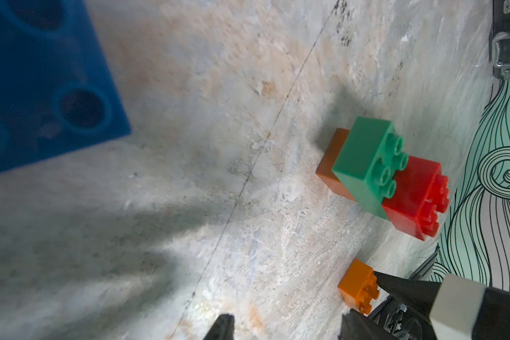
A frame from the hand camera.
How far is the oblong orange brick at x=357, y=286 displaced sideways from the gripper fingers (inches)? Maybe 2.5 inches right.
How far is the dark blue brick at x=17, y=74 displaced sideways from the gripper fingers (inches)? Maybe 1.8 inches left.
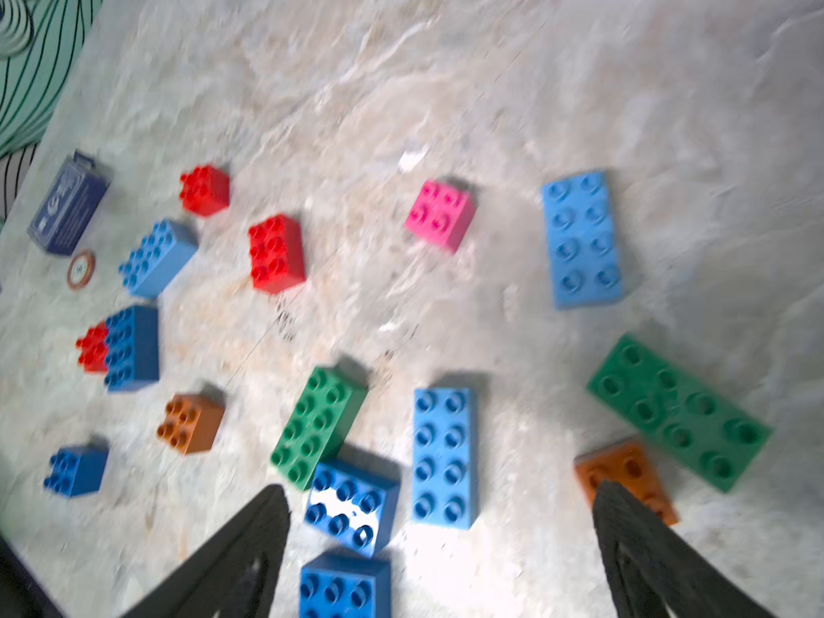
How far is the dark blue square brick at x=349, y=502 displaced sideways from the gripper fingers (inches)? Maybe 1.8 inches left.
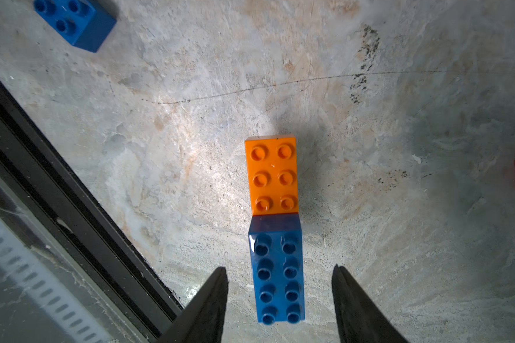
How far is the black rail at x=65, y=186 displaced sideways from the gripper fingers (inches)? Maybe 7.9 inches left.
